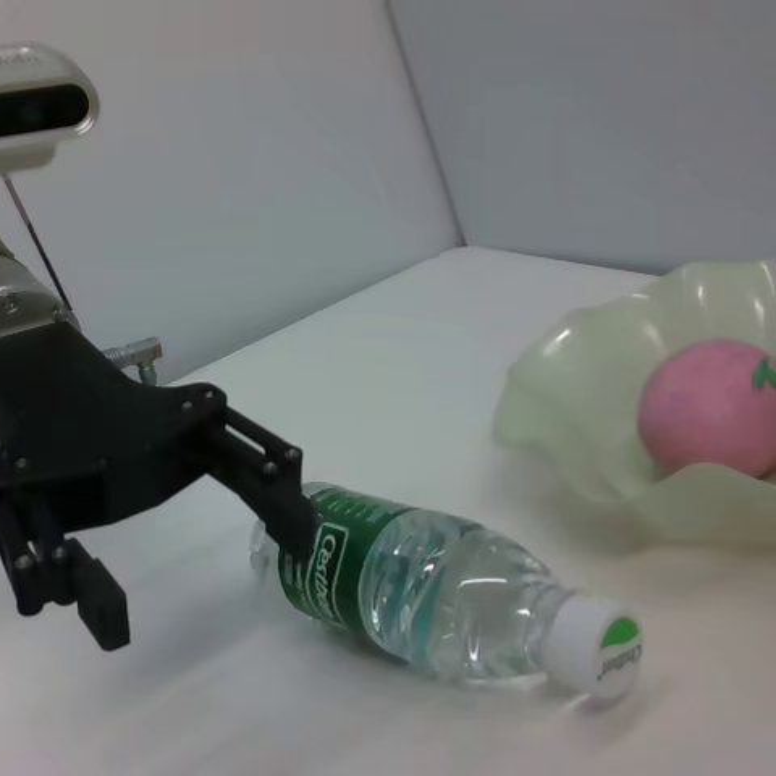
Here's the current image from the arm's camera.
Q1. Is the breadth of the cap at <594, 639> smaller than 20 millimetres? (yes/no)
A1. no

